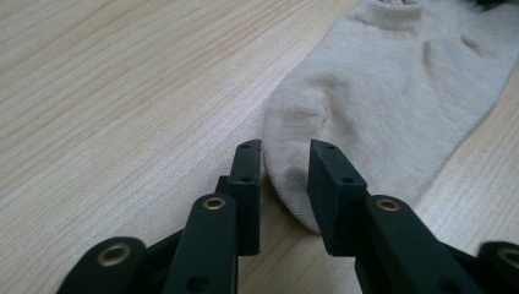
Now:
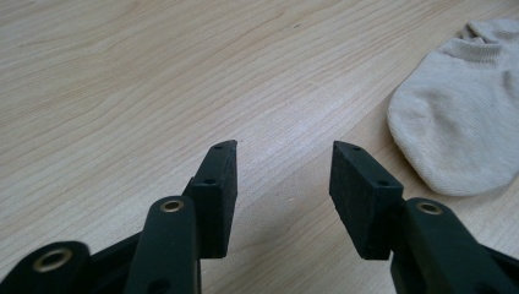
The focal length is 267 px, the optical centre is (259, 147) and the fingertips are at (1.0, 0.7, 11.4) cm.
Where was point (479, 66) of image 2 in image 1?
[396, 36]
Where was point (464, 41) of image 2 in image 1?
[378, 2]
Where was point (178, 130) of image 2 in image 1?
out of view
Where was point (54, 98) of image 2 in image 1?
out of view
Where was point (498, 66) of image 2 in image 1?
[419, 35]
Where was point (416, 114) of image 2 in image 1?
[305, 113]
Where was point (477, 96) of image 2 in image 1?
[387, 79]
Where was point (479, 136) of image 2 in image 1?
[379, 141]
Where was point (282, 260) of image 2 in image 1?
out of view
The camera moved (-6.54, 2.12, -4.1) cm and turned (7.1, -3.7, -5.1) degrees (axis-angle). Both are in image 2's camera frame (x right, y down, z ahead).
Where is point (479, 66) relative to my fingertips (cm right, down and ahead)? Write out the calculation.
Match in image 1: (396, 36)
Lens distortion: small
Without the rotation = (396, 36) rotated by (-7.1, 3.7, 5.1) degrees = (420, 83)
Disparity in x = 420 − 479 = -59 px
Pixels from centre = 420 − 259 = 161 px
Depth = (focal length × move right − pixels from centre × move ahead) / disparity = (267 × (-6.54) − 161 × (-4.1)) / (-59) = (-1746.18 − (-660.1)) / (-59) = -1086.08 / (-59) = 18.4 cm
Right of the camera ≈ 15.3 cm
Down from the camera ≈ -5.7 cm
From the fingertips = (right, down, depth) − fingertips = (15.3, -5.7, 18.4) − (1.0, 0.7, 11.4) = (14.3, -6.4, 7.0) cm
Is that point where the fingertips would close? no
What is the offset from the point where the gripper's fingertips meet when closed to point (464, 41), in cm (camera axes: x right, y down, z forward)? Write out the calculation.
Match in image 1: (378, 2)
Lens distortion: small
Without the rotation = (378, 2) rotated by (-7.1, 3.7, 5.1) degrees = (403, 50)
Disparity in x = 403 − 464 = -61 px
Pixels from centre = 403 − 259 = 144 px
Depth = (focal length × move right − pixels from centre × move ahead) / disparity = (267 × (-6.54) − 144 × (-4.1)) / (-61) = (-1746.18 − (-590.4)) / (-61) = -1155.78 / (-61) = 18.9 cm
Right of the camera ≈ 14.7 cm
Down from the camera ≈ -7.7 cm
From the fingertips = (right, down, depth) − fingertips = (14.7, -7.7, 18.9) − (1.0, 0.7, 11.4) = (13.7, -8.4, 7.5) cm
Is that point where the fingertips would close? no
